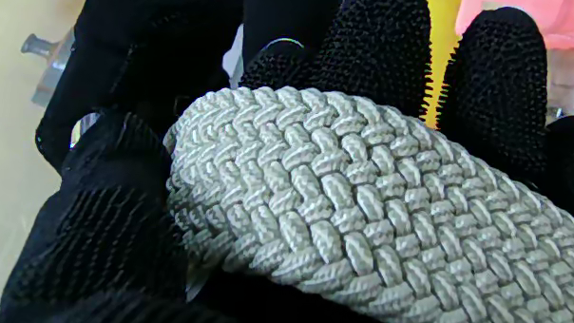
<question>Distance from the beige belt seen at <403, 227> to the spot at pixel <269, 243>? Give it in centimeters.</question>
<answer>1.9 centimeters</answer>
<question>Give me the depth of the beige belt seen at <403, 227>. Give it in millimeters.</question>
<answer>73 millimeters</answer>
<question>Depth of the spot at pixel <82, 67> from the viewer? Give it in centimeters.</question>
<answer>16.5 centimeters</answer>
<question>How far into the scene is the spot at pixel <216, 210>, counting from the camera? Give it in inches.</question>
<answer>3.1 inches</answer>
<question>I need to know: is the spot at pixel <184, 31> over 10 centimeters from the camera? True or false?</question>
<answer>true</answer>
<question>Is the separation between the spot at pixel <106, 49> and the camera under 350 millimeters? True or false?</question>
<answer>true</answer>
